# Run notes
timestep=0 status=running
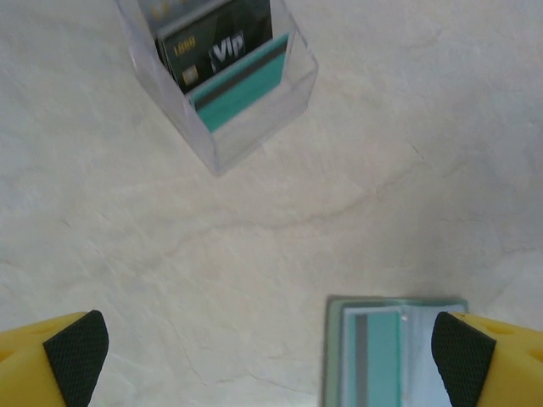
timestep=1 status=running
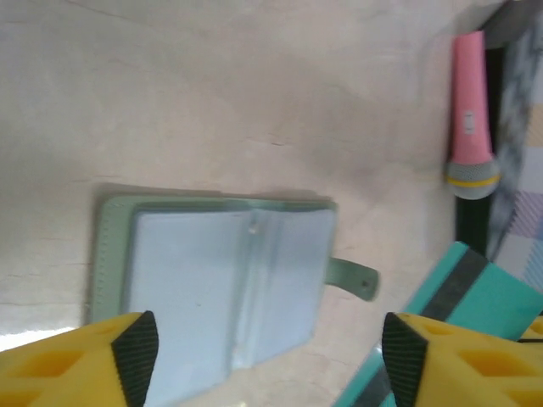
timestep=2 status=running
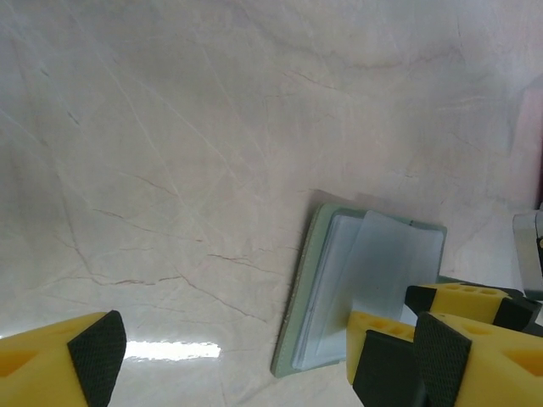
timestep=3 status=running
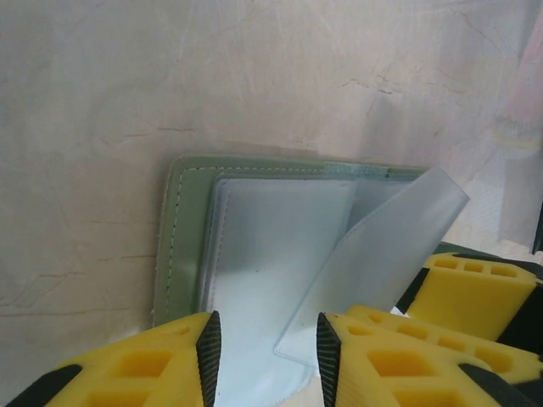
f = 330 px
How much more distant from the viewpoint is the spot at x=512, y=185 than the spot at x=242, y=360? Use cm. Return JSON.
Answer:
{"result_cm": 18}
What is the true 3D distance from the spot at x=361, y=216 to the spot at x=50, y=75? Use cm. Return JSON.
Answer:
{"result_cm": 11}
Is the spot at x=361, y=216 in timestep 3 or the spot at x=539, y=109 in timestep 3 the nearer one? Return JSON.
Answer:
{"result": "spot at x=361, y=216 in timestep 3"}
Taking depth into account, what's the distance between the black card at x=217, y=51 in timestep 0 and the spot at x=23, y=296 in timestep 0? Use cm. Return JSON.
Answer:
{"result_cm": 21}
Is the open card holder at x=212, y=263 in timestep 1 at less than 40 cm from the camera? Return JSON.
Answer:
{"result": true}
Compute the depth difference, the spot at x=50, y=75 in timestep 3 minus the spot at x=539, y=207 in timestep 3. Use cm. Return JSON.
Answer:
{"result_cm": -34}
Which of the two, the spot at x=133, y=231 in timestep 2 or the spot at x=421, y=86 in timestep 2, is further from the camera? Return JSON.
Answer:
{"result": "spot at x=421, y=86 in timestep 2"}
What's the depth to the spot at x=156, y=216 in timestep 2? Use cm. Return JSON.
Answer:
{"result_cm": 14}
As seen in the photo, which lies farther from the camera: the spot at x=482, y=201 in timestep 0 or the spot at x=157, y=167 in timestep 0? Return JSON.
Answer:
{"result": "spot at x=482, y=201 in timestep 0"}
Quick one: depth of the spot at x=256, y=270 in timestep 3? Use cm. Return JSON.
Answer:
{"result_cm": 11}
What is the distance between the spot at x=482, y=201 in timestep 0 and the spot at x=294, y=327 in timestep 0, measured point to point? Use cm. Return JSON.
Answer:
{"result_cm": 25}
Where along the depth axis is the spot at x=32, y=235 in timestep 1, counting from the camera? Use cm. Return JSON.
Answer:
{"result_cm": 11}
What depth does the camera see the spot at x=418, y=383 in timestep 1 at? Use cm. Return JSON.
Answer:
{"result_cm": 7}
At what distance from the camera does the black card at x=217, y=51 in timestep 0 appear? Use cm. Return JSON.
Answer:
{"result_cm": 22}
